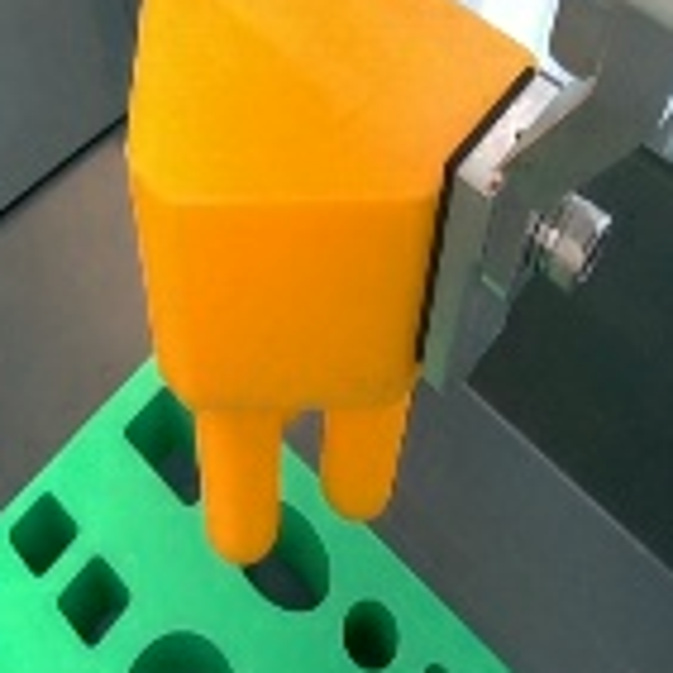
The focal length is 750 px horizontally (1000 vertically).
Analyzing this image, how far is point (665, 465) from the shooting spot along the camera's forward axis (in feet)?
1.335

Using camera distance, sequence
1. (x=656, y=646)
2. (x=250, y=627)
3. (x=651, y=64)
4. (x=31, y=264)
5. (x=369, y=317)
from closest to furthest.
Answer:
1. (x=651, y=64)
2. (x=369, y=317)
3. (x=250, y=627)
4. (x=656, y=646)
5. (x=31, y=264)

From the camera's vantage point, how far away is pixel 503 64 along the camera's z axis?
5.06 inches

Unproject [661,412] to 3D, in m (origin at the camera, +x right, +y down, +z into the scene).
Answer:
(0.167, 0.030, 0.396)

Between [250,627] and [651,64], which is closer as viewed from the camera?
[651,64]

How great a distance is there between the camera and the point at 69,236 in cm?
51.7

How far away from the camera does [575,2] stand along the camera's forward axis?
10.3cm

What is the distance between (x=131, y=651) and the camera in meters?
0.334

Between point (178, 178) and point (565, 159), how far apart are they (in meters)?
0.056

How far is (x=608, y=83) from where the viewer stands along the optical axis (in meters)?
0.099

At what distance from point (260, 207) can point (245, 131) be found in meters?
0.012

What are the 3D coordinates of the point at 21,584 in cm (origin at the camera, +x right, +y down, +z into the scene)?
(-15.1, 8.9, 34.3)

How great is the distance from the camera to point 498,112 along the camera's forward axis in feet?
0.410

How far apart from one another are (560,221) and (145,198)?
0.064m

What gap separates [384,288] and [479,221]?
1.8 centimetres

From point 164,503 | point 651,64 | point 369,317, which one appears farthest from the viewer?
point 164,503

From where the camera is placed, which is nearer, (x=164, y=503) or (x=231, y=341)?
(x=231, y=341)

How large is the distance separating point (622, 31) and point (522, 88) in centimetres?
3.4

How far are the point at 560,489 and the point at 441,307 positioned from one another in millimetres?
358

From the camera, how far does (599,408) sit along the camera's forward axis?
421 millimetres

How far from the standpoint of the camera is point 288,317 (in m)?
0.124

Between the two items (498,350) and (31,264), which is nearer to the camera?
(498,350)

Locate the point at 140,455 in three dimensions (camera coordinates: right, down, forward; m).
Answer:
(-0.111, 0.051, 0.415)
